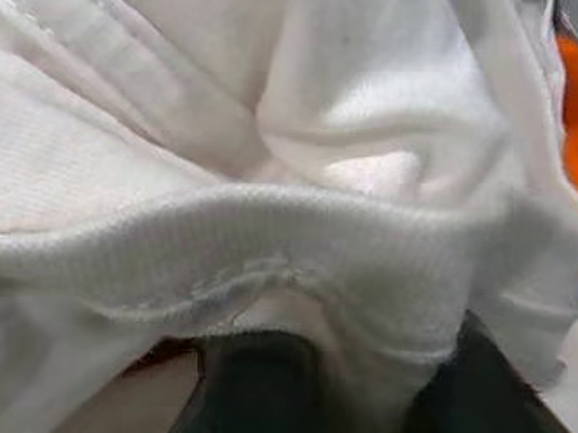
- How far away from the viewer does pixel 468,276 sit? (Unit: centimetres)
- 6.8 cm
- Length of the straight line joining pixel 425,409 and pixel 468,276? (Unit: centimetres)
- 1.3 cm
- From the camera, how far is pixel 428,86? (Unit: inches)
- 3.4 in
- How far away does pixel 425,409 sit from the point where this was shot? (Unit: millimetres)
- 66 mm
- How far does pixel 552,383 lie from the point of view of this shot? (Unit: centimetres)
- 13.2 cm
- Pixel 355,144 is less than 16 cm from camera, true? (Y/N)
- Y
